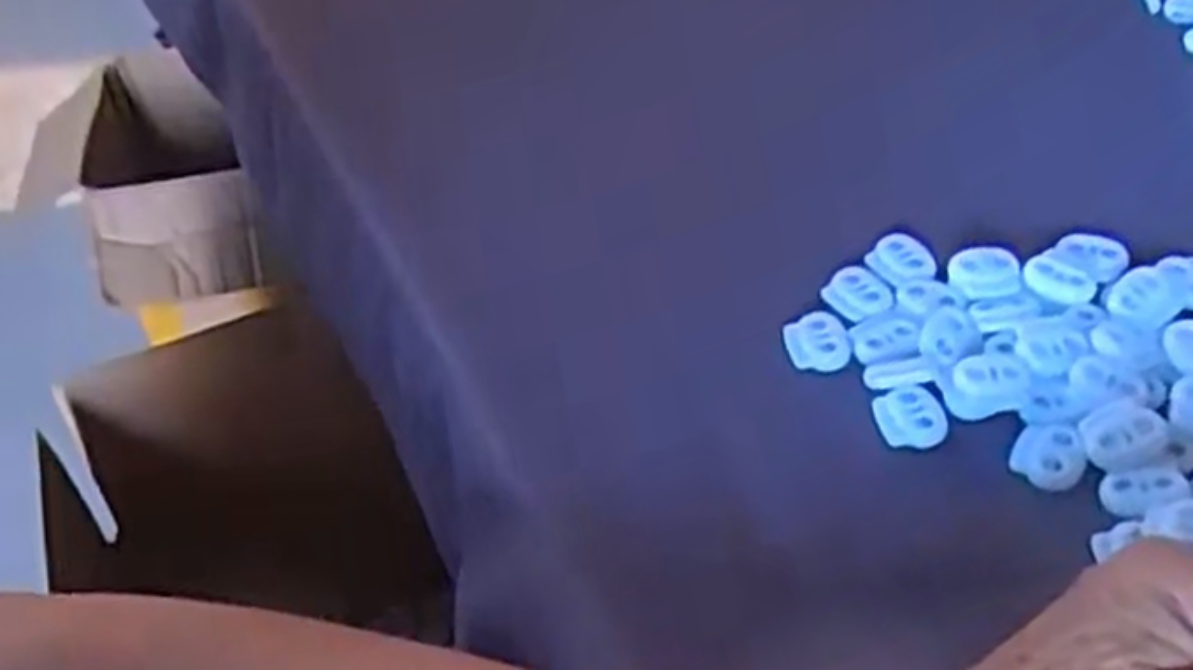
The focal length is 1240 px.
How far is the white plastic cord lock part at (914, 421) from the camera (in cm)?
36.6
